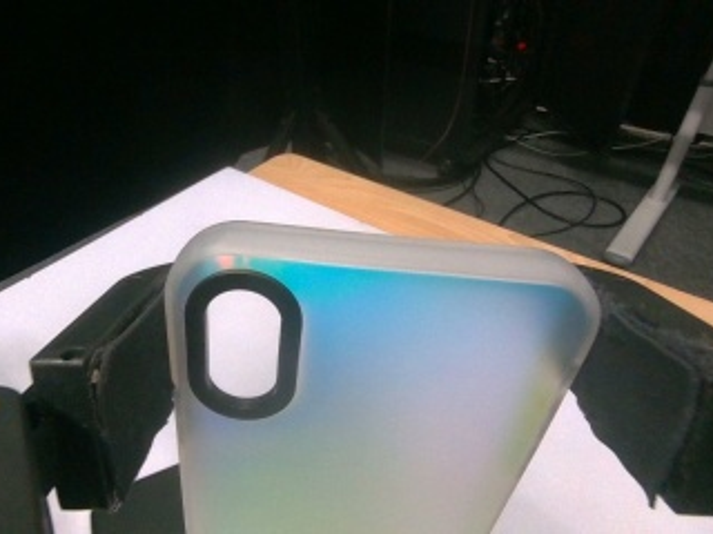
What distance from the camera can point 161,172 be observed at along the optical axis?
123.6 centimetres

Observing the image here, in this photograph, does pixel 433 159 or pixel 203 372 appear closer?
pixel 203 372

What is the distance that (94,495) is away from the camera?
0.066 meters

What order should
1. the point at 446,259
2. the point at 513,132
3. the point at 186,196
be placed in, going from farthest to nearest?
1. the point at 513,132
2. the point at 186,196
3. the point at 446,259

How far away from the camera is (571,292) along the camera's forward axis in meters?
0.075

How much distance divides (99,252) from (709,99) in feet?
5.072

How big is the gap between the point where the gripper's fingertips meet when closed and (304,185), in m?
0.475

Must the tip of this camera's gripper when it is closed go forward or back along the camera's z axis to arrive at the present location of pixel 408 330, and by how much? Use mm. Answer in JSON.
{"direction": "back", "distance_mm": 37}

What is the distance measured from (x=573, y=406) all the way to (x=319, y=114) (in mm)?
1363

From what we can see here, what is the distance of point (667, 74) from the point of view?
1661 millimetres

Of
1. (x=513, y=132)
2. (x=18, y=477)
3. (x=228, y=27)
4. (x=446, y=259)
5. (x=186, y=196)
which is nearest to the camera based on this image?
(x=18, y=477)

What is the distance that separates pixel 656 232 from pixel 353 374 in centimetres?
168.4

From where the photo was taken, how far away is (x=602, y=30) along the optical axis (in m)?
1.501

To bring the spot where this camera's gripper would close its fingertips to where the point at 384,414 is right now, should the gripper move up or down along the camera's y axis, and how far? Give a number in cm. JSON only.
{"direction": "down", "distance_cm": 1.9}

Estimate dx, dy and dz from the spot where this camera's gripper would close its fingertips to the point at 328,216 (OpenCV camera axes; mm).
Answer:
(-29, -57, 379)

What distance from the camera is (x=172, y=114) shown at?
4.000 ft

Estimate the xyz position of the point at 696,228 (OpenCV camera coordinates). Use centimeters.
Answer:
(101.1, -11.7, 151.7)

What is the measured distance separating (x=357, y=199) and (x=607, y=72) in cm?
132.9

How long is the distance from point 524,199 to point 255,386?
1.499 meters

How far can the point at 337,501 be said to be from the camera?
9.3 cm

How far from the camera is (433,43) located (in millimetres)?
1441

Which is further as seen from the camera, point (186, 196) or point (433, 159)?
point (433, 159)

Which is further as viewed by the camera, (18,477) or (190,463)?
(190,463)

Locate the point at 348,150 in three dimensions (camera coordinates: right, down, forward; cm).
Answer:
(-2.8, -37.8, 156.7)

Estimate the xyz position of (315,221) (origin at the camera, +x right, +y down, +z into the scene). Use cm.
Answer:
(-4.2, -4.6, 48.6)

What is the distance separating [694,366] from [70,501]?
87mm

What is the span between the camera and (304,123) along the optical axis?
5.060 feet
